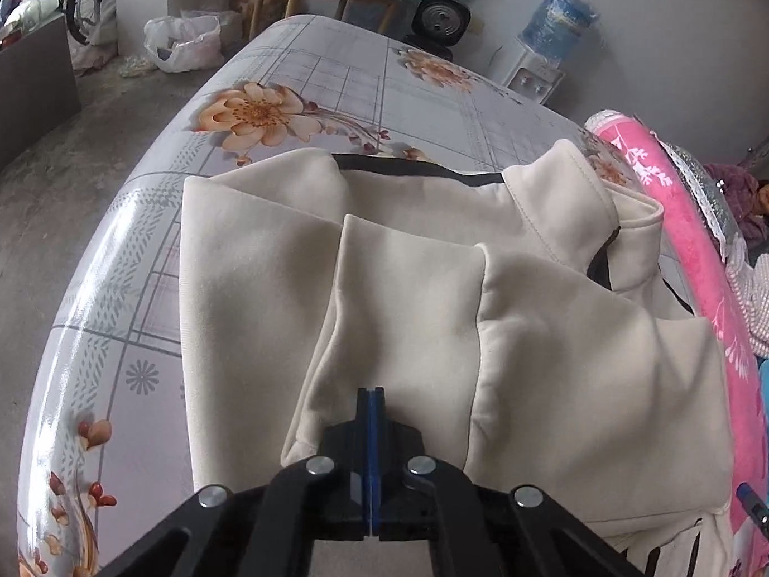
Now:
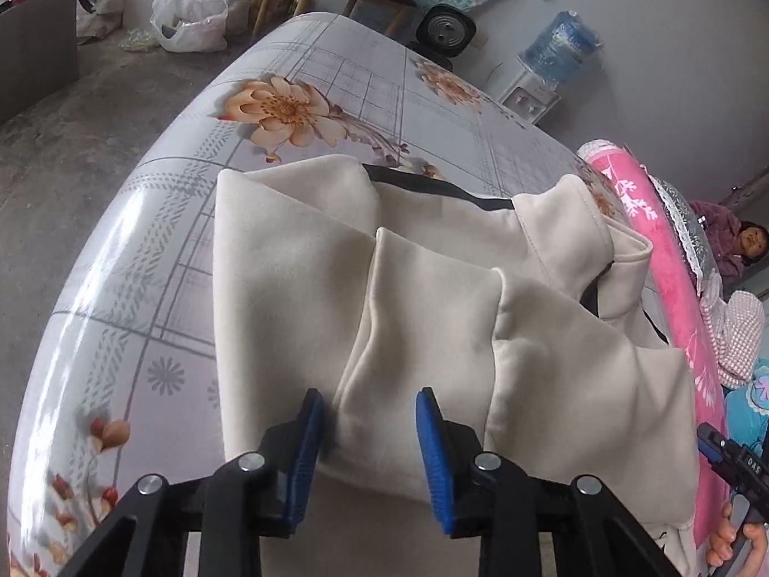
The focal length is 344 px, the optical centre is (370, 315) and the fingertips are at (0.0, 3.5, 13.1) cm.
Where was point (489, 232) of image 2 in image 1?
[477, 209]
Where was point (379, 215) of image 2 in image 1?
[348, 202]
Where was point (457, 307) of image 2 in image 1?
[434, 289]
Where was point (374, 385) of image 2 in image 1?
[342, 377]
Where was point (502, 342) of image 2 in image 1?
[489, 322]
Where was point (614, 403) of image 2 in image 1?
[630, 381]
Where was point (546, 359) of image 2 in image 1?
[543, 339]
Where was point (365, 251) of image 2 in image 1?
[331, 239]
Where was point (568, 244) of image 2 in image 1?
[565, 213]
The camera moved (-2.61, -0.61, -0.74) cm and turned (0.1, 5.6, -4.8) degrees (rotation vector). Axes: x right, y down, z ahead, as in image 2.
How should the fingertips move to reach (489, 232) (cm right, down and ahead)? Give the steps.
Same point in image 1: (477, 209)
Lens distortion: small
With the camera's turn undone = (477, 209) rotated by (-0.1, -5.6, 4.8) degrees = (449, 220)
Parallax in x = 449 - 489 = -40 px
Pixels from centre = 449 - 370 = 79 px
Depth = (focal length * move right - pixels from centre * move ahead) / parallax = (344 * (-2.61) - 79 * (-0.74)) / (-40) = (-897.84 - (-58.46)) / (-40) = -839.38 / (-40) = 21.0 cm
Right of the camera ~ 7.7 cm
Down from the camera ~ -5.4 cm
Offset = (right, down, depth) - fingertips = (7.7, -5.4, 21.0) - (0.0, 3.5, 13.1) = (7.7, -8.9, 7.9) cm
Between the fingers? no
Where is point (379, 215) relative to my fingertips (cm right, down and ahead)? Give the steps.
Same point in image 1: (348, 202)
Lens distortion: small
With the camera's turn undone = (348, 202) rotated by (-0.1, -5.6, 4.8) degrees = (324, 199)
Parallax in x = 324 - 379 = -55 px
Pixels from centre = 324 - 370 = -46 px
Depth = (focal length * move right - pixels from centre * move ahead) / parallax = (344 * (-2.61) - (-46) * (-0.74)) / (-55) = (-897.84 - 34.04) / (-55) = -931.88 / (-55) = 16.9 cm
Right of the camera ~ 0.4 cm
Down from the camera ~ -5.1 cm
Offset = (right, down, depth) - fingertips = (0.4, -5.1, 16.9) - (0.0, 3.5, 13.1) = (0.4, -8.6, 3.8) cm
Between the fingers? no
